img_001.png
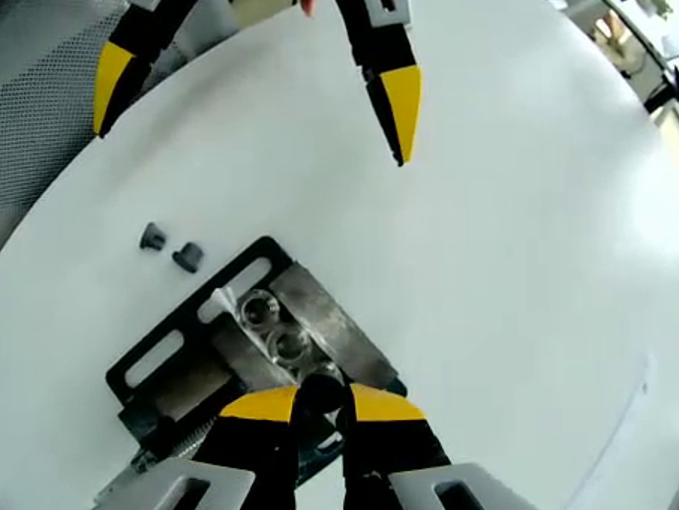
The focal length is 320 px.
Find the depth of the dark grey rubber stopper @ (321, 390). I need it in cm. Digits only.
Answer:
12
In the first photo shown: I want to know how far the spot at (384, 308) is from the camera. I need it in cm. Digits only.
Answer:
21
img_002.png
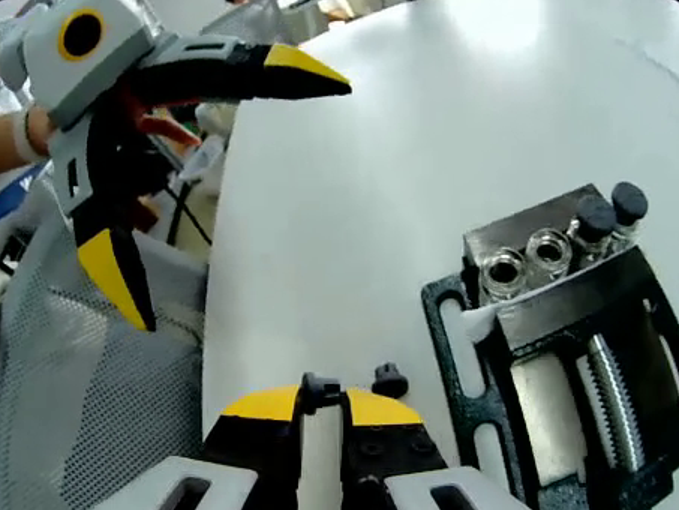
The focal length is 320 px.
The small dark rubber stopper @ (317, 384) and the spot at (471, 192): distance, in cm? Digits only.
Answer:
16
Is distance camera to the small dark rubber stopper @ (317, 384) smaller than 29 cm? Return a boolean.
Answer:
true
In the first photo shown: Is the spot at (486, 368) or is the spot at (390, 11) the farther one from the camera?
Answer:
spot at (486, 368)
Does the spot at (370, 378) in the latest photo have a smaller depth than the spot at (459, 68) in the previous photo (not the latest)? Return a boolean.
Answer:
true
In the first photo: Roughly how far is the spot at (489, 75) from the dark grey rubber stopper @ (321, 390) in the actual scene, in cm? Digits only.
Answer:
32
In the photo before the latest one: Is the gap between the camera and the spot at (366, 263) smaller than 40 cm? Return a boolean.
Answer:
true
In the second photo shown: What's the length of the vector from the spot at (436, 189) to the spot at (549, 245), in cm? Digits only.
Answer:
12
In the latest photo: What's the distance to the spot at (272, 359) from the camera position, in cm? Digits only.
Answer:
20
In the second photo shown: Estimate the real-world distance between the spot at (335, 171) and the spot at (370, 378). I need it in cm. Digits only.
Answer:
18
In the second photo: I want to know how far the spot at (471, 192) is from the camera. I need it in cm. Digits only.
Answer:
21
